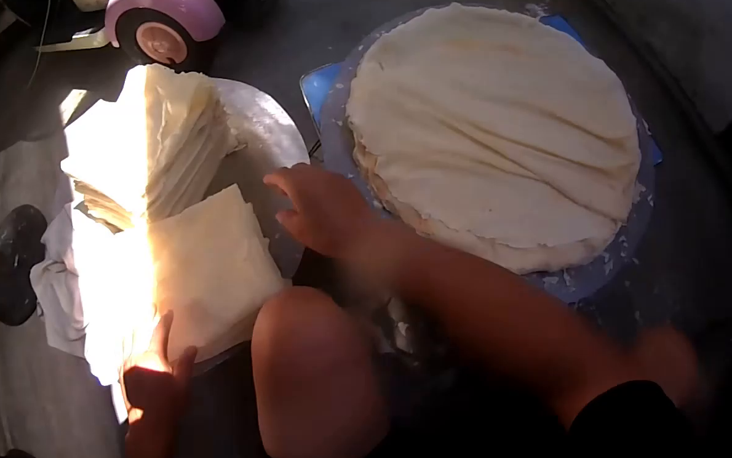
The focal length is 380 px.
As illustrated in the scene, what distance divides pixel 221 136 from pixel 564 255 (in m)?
0.568

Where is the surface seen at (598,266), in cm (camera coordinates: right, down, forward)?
(36.4, 6.3, 51.4)

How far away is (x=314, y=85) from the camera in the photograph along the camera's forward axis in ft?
2.057

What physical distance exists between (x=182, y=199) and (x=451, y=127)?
1.424 ft

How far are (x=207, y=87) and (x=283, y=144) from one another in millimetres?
188

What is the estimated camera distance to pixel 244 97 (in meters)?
0.685

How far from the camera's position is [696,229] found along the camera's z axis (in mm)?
836

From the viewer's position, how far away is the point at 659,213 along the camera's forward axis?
2.833 feet

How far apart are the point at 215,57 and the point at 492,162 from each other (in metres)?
1.049

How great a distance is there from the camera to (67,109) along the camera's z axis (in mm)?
1084

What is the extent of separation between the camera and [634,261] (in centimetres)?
84.5

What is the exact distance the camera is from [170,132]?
1.565ft

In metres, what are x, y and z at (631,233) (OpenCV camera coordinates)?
(0.452, 0.013, 0.532)

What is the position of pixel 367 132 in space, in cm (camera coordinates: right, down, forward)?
(0.2, -14.2, 54.7)

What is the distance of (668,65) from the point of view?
105.7 centimetres

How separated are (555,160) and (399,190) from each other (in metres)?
0.248

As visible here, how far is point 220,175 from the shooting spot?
2.003ft
